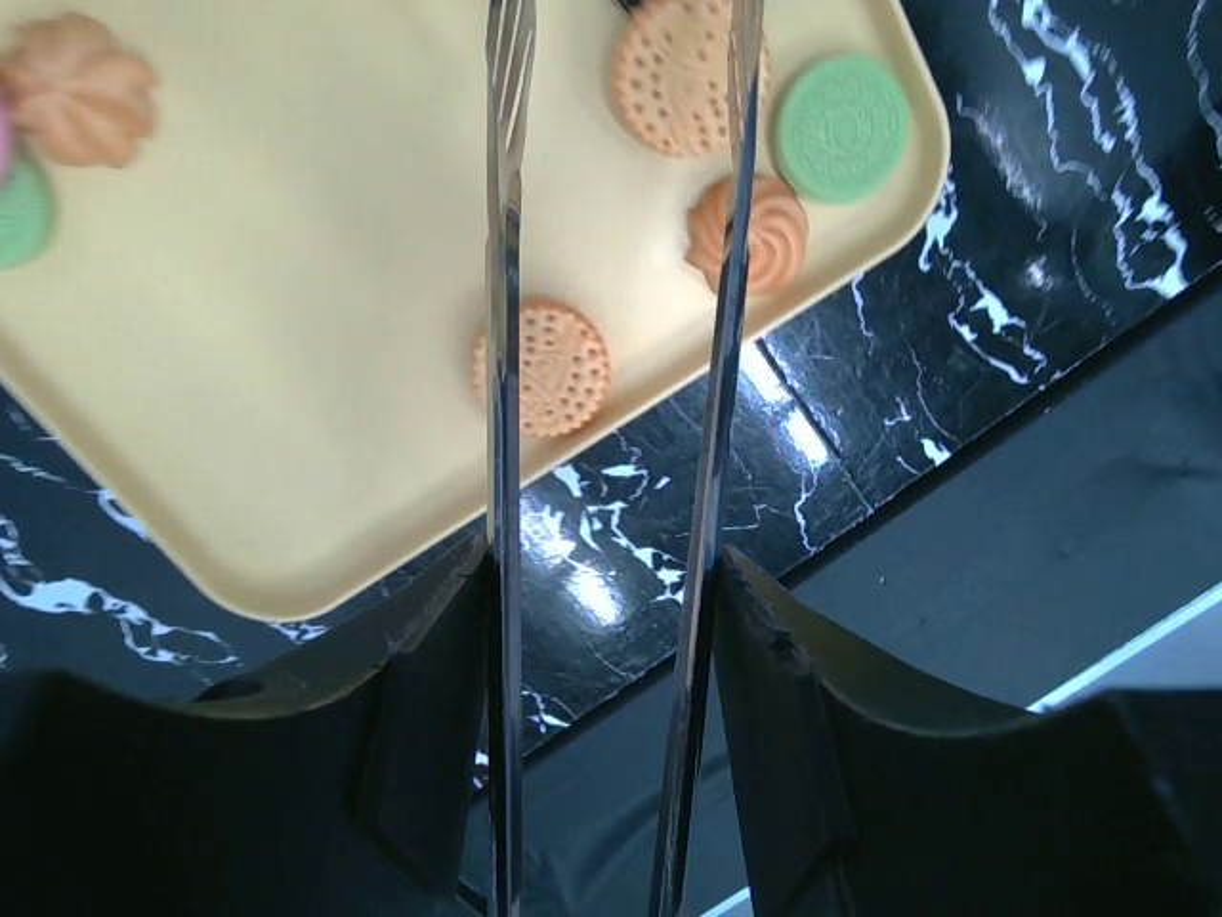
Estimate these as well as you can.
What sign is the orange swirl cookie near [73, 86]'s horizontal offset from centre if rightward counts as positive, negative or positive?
Negative

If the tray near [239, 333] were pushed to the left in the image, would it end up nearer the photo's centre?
No

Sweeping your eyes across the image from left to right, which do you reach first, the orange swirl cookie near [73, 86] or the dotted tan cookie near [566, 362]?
The orange swirl cookie

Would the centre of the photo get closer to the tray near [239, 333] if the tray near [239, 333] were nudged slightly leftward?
No

